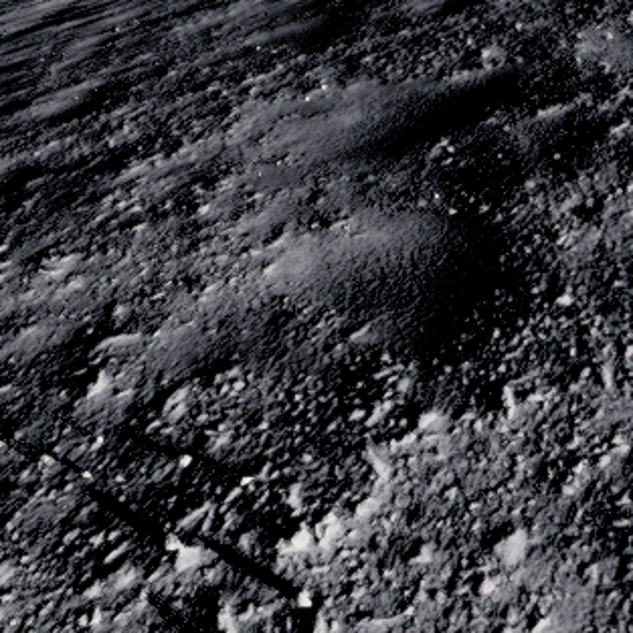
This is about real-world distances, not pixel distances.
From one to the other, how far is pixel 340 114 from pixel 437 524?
3.01 meters

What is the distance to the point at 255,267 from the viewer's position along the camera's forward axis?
2.82 m

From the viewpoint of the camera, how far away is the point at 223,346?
241cm

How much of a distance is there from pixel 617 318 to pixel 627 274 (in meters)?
0.26

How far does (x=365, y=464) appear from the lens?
1.88 meters

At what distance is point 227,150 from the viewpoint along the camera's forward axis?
3943 millimetres

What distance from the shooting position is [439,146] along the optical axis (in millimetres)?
3491

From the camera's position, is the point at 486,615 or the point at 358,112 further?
the point at 358,112

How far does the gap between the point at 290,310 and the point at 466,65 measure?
2.68 meters

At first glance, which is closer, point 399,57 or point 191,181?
point 191,181

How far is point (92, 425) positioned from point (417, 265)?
139cm

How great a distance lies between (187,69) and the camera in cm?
569

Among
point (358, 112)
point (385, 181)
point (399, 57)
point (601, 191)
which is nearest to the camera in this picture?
point (601, 191)

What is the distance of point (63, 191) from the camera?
12.7 ft

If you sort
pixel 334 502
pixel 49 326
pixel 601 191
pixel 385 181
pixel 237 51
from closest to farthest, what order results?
1. pixel 334 502
2. pixel 49 326
3. pixel 601 191
4. pixel 385 181
5. pixel 237 51

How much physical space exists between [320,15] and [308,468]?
225 inches

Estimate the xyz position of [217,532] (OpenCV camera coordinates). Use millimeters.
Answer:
(-279, 602, 1751)

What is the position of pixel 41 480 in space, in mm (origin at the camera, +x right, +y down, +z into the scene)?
(-888, 529, 1993)

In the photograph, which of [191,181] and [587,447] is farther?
[191,181]

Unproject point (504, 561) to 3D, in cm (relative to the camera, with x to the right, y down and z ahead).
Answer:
(45, 59, 158)

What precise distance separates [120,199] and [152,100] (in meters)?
1.78

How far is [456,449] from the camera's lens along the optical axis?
1.88 m

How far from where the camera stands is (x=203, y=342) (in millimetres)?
2449
